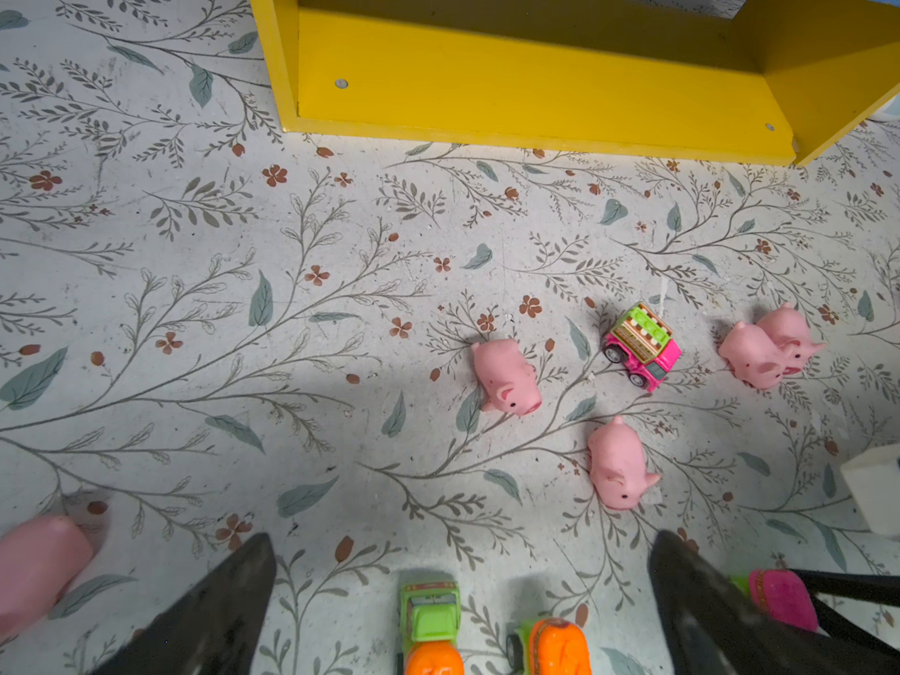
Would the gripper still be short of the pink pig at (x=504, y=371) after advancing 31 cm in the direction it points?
no
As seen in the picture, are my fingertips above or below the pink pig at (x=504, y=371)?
below
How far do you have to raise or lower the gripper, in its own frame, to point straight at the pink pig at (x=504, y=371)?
down by 2.6 cm
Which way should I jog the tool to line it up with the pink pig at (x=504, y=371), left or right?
right
